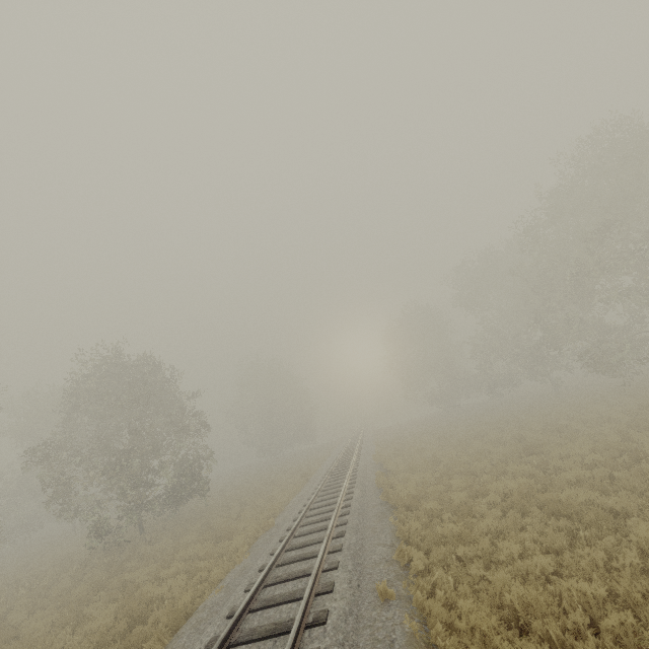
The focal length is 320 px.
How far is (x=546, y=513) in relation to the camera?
8.85 metres

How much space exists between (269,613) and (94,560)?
666 inches

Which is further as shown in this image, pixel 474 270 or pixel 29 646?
pixel 474 270

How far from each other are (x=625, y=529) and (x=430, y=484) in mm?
7797

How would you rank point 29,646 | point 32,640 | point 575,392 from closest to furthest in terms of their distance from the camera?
point 29,646, point 32,640, point 575,392

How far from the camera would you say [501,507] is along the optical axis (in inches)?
393

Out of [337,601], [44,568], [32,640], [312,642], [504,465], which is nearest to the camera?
[312,642]

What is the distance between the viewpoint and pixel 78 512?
2027cm

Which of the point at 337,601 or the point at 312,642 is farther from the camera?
the point at 337,601

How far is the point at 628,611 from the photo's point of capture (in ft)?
15.8

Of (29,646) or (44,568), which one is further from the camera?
(44,568)

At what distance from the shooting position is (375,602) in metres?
6.59

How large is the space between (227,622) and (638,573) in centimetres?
812

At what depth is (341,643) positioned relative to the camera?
5.53 m

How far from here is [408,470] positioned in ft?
57.7

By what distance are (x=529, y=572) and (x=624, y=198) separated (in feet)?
82.4

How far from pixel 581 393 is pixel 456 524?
26319 mm

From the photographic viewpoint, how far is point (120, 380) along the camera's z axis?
22875 mm

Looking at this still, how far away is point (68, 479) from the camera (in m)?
19.6

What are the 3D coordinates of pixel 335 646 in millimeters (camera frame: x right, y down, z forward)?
(179, 5414, 5457)

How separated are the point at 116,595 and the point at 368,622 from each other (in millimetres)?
10955
